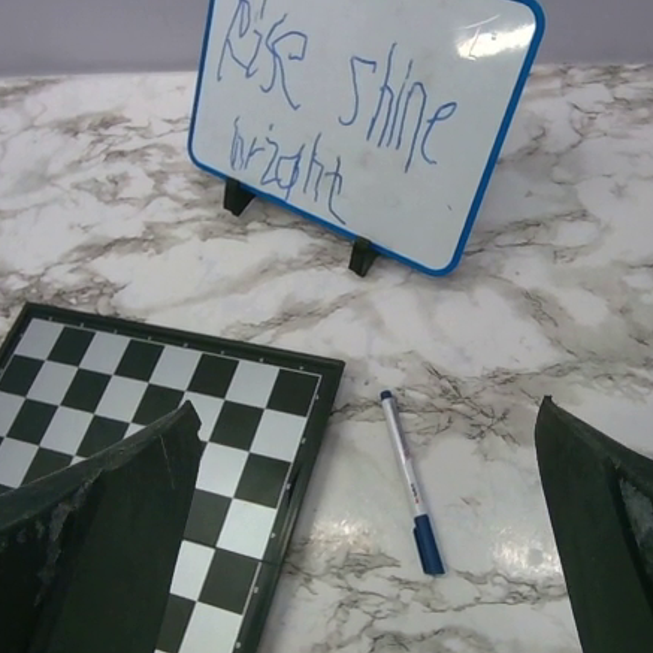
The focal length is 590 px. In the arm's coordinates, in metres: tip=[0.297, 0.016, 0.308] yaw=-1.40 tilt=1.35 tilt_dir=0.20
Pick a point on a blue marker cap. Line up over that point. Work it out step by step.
Blue marker cap: pixel (425, 538)
Going straight down, the gripper lands at: (449, 565)
Gap right in the image ~ -0.015 m
Gap up in the image ~ 0.018 m
Image right, in the arm's axes = (cos(yaw), sin(yaw)) = (cos(-1.40), sin(-1.40)) = (0.170, -0.985)
Image up, in the arm's axes = (-sin(yaw), cos(yaw)) = (0.985, 0.170)
Move = gap right * image right + gap up * image up = -0.015 * (0.170, -0.985) + 0.018 * (0.985, 0.170) = (0.015, 0.018) m
New position = tip + move = (0.297, 0.016) + (0.015, 0.018) = (0.312, 0.034) m
Length of the move = sqrt(0.015**2 + 0.018**2) = 0.023 m
Already lined up (within 0.02 m)? 0.023 >= 0.02, so no
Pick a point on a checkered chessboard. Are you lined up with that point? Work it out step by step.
Checkered chessboard: pixel (76, 381)
Going straight down, the gripper lands at: (449, 565)
Gap right in the image ~ -0.306 m
Gap up in the image ~ 0.152 m
Image right, in the arm's axes = (cos(yaw), sin(yaw)) = (cos(-1.40), sin(-1.40)) = (0.170, -0.985)
Image up, in the arm's axes = (-sin(yaw), cos(yaw)) = (0.985, 0.170)
Move = gap right * image right + gap up * image up = -0.306 * (0.170, -0.985) + 0.152 * (0.985, 0.170) = (0.098, 0.327) m
New position = tip + move = (0.297, 0.016) + (0.098, 0.327) = (0.395, 0.343) m
Length of the move = sqrt(0.098**2 + 0.327**2) = 0.341 m
Lined up (within 0.02 m)? 0.341 >= 0.02, so no
